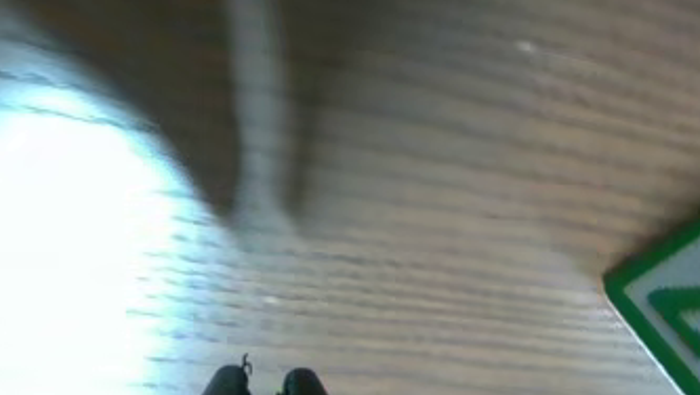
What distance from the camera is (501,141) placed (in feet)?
0.363

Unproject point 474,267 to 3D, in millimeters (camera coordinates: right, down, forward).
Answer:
(22, 13, 128)

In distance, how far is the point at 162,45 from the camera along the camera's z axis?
84 mm

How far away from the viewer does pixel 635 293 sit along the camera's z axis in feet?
0.452

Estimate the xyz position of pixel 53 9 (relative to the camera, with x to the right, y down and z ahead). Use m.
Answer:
(-0.035, -0.022, 0.077)

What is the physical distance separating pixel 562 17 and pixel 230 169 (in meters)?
0.052

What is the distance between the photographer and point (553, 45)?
10.2 centimetres

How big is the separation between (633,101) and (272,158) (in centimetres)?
5.9

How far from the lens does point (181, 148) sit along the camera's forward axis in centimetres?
9.4

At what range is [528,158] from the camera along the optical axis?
0.115 m

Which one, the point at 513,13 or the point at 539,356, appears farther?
the point at 539,356

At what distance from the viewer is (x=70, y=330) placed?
0.109 m

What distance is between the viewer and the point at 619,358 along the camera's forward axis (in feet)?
0.527

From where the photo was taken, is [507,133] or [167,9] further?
[507,133]

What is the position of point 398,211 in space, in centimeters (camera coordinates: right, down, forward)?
(0.7, 0.2, 11.4)

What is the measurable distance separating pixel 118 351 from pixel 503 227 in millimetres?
70

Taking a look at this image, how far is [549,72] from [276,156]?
0.042m

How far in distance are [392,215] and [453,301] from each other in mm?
27

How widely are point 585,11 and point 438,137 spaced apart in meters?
0.027

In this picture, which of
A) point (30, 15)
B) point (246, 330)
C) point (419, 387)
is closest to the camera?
point (30, 15)

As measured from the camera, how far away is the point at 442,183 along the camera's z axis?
11.3 centimetres

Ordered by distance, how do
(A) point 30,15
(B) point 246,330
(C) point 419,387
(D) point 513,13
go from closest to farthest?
1. (A) point 30,15
2. (D) point 513,13
3. (B) point 246,330
4. (C) point 419,387

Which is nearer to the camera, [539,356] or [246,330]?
[246,330]
